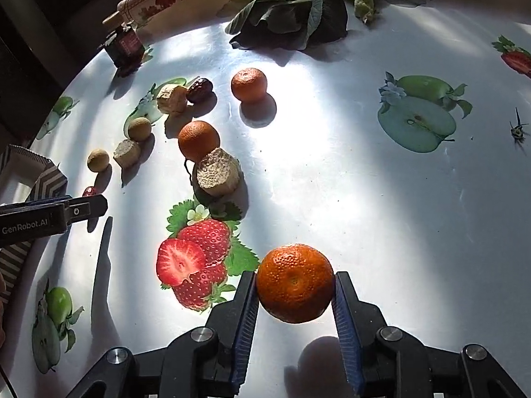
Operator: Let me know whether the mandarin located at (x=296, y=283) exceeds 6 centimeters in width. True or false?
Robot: False.
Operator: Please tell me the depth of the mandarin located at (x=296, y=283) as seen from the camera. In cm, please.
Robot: 10.4
